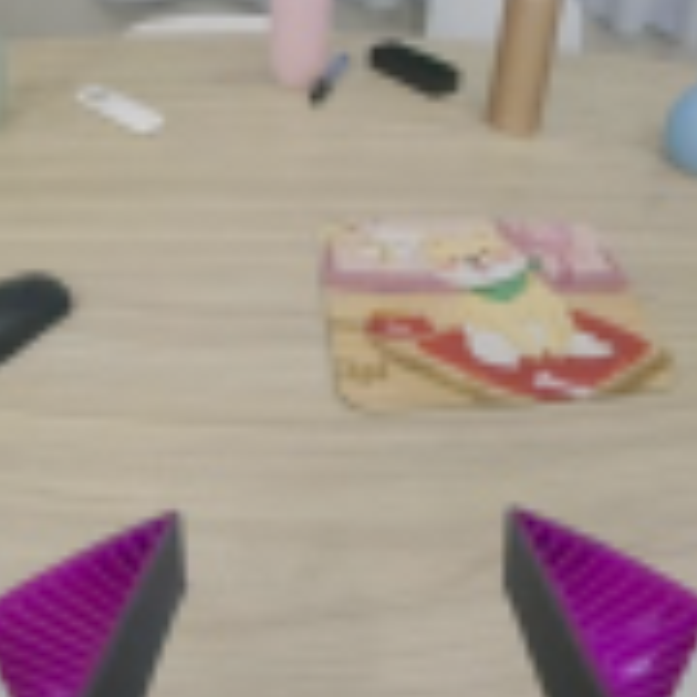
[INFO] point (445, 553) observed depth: 37 cm
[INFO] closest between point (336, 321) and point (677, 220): point (336, 321)
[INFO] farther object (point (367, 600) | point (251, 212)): point (251, 212)
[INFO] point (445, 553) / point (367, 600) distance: 5 cm
